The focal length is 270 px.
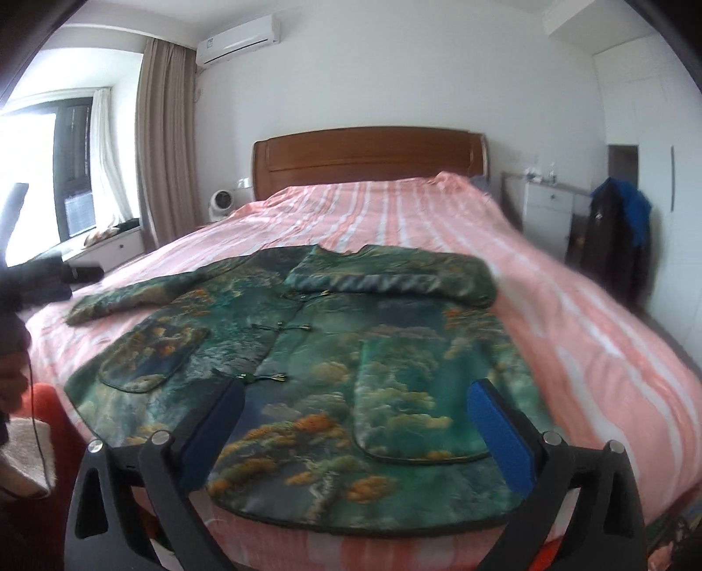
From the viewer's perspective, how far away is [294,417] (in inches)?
7.59

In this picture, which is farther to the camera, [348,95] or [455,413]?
[348,95]

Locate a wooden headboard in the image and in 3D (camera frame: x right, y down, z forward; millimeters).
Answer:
(369,154), at (111, -1122, 1829)

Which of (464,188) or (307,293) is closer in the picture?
(307,293)

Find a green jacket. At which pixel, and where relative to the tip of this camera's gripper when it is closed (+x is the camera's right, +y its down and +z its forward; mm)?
(334, 352), offset (-21, 12, 138)

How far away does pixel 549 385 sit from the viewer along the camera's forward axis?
22.7cm

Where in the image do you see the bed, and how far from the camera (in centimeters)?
(571, 316), 34.3 centimeters

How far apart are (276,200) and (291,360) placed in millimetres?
1948

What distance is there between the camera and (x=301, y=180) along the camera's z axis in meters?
1.975

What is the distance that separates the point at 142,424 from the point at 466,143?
89.64 inches

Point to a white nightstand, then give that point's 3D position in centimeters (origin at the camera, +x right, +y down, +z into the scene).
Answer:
(544, 211), at (131.5, -63.5, 146.1)

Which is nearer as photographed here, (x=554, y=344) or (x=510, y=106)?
(x=554, y=344)

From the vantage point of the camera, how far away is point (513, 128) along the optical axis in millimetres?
1617

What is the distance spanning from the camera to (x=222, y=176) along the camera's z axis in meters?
2.191

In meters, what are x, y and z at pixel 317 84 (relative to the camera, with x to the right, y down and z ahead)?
(-0.310, -1.847, 1.734)

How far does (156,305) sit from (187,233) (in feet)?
7.479

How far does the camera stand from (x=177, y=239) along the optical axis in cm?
211.4

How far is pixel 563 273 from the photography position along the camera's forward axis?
496 mm

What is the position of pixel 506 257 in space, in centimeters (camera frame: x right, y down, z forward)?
(39.4, -12.0, 62.1)

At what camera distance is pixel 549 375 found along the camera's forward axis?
24.0cm

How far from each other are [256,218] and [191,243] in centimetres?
49.0
